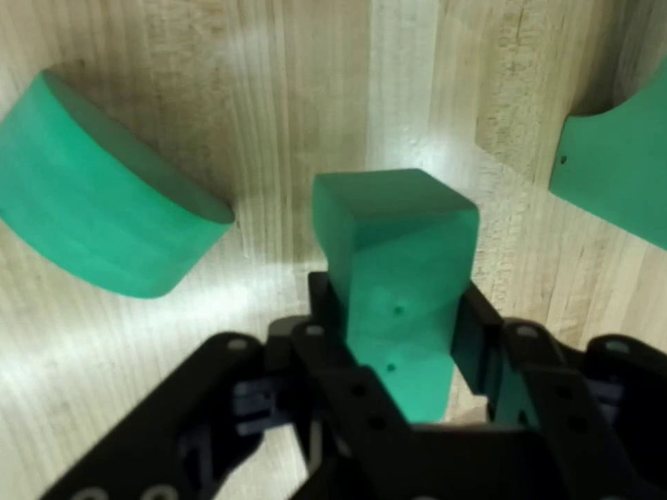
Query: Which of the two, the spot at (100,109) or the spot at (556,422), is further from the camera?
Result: The spot at (100,109)
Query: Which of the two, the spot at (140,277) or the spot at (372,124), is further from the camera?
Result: The spot at (372,124)
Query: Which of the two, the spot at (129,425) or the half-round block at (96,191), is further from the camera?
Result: The half-round block at (96,191)
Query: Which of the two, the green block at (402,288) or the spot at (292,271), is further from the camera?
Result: The spot at (292,271)
